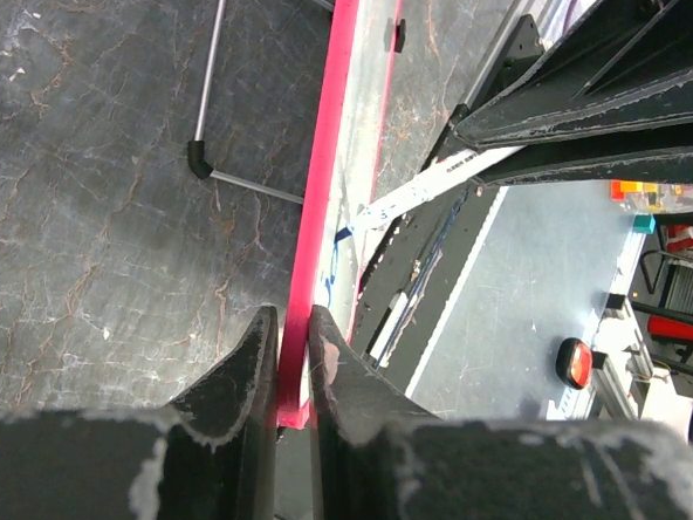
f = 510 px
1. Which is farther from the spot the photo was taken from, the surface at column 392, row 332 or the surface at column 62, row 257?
the surface at column 392, row 332
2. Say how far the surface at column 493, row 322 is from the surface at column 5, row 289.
approximately 51.3 cm
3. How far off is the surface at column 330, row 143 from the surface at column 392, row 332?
approximately 36.5 cm
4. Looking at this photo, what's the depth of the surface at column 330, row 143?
approximately 13.4 cm
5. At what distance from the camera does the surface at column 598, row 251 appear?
approximately 84.6 cm
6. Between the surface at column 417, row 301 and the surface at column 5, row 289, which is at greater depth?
the surface at column 417, row 301
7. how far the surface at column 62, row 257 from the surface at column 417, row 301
approximately 33.0 cm
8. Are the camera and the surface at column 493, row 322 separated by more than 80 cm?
no
